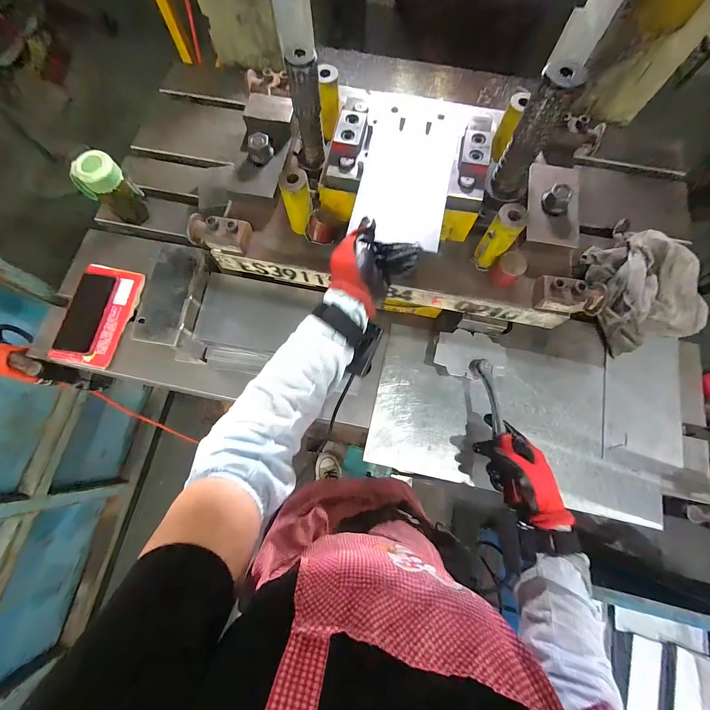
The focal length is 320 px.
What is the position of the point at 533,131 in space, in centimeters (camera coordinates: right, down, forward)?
(21.8, -27.4, 38.8)

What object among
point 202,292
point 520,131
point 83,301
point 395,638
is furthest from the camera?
point 83,301

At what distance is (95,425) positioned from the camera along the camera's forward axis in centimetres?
119.5

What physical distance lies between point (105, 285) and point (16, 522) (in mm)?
805

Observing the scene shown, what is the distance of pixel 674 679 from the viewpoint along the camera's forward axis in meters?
1.017

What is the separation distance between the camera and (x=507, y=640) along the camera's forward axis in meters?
0.218

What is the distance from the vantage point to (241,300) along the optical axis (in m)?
0.553

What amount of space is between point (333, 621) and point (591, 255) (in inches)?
29.69

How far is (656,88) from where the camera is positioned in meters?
0.675

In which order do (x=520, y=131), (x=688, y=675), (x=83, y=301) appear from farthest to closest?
(x=688, y=675) → (x=83, y=301) → (x=520, y=131)

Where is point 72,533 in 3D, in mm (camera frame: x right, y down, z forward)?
(-972, 613, 1090)

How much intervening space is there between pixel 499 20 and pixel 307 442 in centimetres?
205.0

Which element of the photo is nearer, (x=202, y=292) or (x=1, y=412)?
(x=202, y=292)

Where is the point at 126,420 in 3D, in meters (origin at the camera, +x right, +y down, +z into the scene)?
(-0.960, 0.274, 1.331)

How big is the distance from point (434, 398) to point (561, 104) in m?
0.433

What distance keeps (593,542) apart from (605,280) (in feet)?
5.103

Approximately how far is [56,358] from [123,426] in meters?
0.871

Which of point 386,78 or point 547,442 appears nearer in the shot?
point 547,442

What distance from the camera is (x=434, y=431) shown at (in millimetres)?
566

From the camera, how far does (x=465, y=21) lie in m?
1.480

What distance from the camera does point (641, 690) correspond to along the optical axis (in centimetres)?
100.2

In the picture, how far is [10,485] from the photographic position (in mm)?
900

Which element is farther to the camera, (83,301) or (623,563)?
(623,563)
